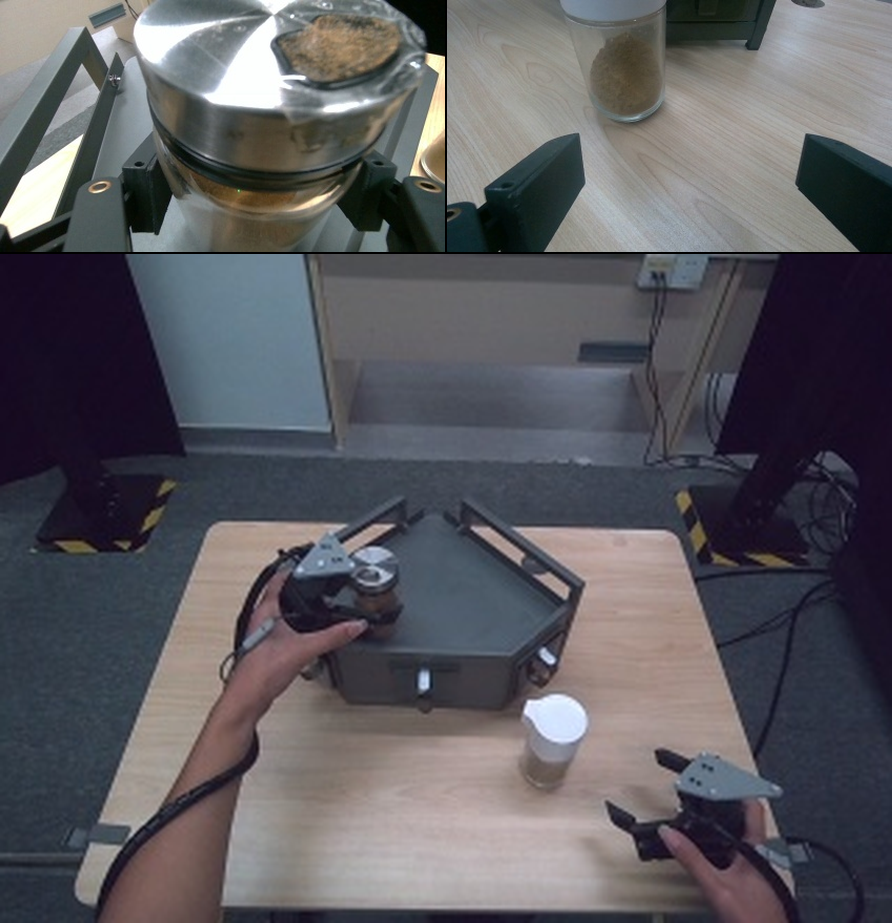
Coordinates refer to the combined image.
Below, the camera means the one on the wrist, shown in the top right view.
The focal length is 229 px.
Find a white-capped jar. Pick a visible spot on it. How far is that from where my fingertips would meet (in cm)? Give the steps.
Where the fingertips would meet: at (686, 139), depth ≈ 11.2 cm
White-capped jar: at (625, 67), depth ≈ 14.7 cm
Forward = object depth - fingertip depth = 14.7 - 11.2 = 3.5 cm
Right of the fingertips ≈ -3.7 cm
Down from the fingertips ≈ -4.4 cm
Straight-line distance = √(forward² + right² + down²) = √(3.5² + (-3.7)² + (-4.4)²) = 6.7 cm
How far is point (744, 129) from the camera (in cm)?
18.3
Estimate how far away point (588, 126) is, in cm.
18.3
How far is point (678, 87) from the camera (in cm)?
21.8
